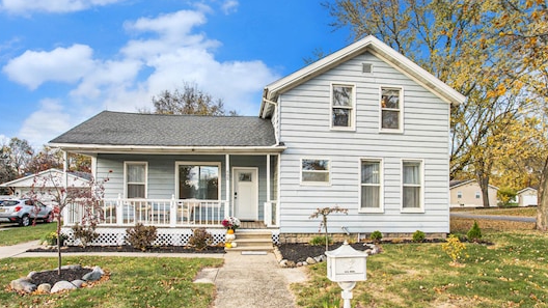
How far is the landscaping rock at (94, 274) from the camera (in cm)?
624.2
